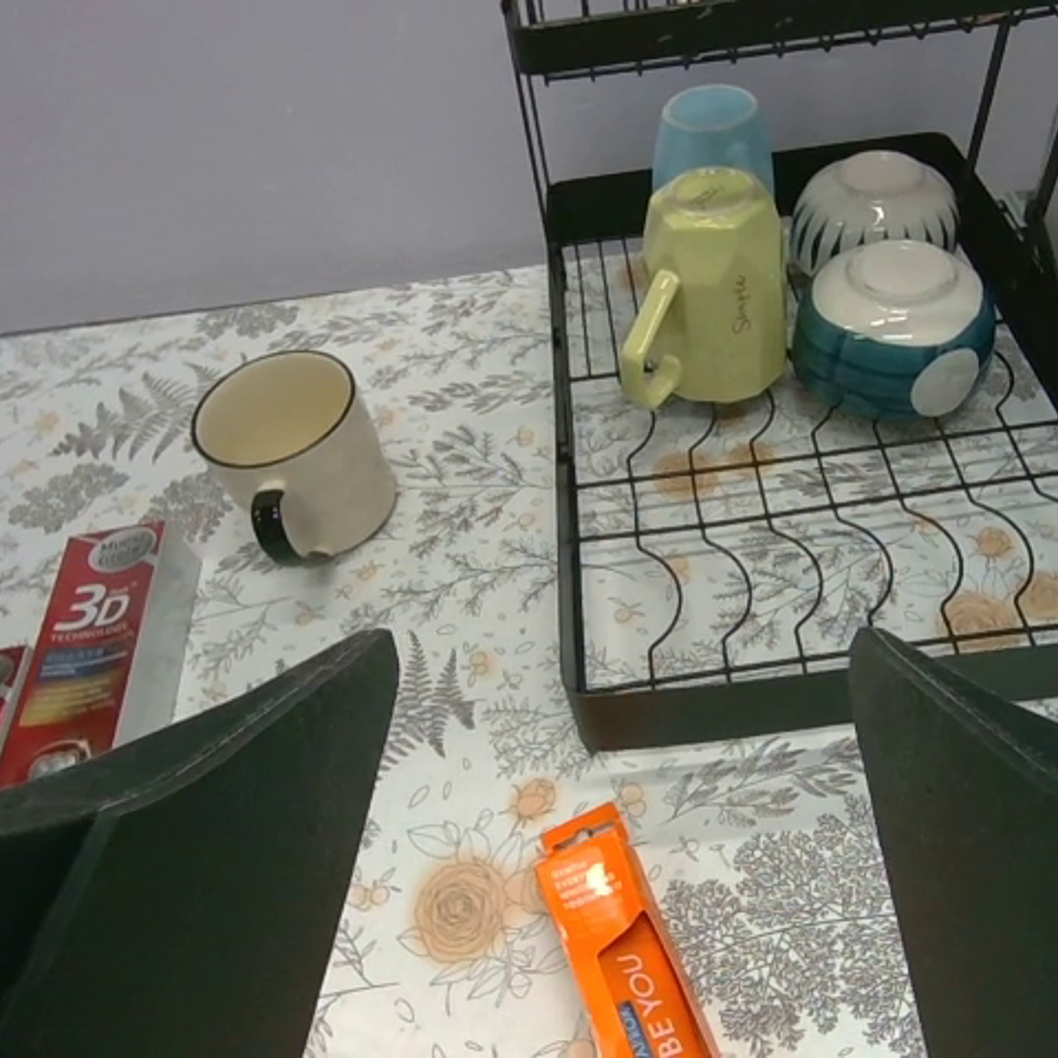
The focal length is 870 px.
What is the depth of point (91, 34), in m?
0.536
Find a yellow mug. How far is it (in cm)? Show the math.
Location: (706, 340)
Endpoints: (703, 168), (703, 400)
Span in the image = 400 - 168 = 232 px
Real span ≈ 12.5 cm
Distance from the camera = focal length × real span / span in the image = 870 × 12.5 / 232 = 46.9 cm
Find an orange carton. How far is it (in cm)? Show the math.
Location: (638, 997)
Endpoints: (572, 964), (664, 928)
Span in the image = √((664 - 572)² + (964 - 928)²) = 99 px
Real span ≈ 3.9 cm
Distance from the camera = focal length × real span / span in the image = 870 × 3.9 / 99 = 34.3 cm
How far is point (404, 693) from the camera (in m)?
0.443
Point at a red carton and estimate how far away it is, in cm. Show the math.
Location: (104, 671)
Endpoints: (35, 642), (176, 685)
Span in the image = √((176 - 35)² + (685 - 642)²) = 147 px
Real span ≈ 7.1 cm
Distance from the camera = focal length × real span / span in the image = 870 × 7.1 / 147 = 42.0 cm
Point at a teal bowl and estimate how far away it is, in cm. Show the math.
Location: (898, 320)
Endpoints: (796, 329), (995, 329)
Span in the image = 995 - 796 = 199 px
Real span ≈ 10.6 cm
Distance from the camera = focal length × real span / span in the image = 870 × 10.6 / 199 = 46.3 cm
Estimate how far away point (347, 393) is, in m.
0.466
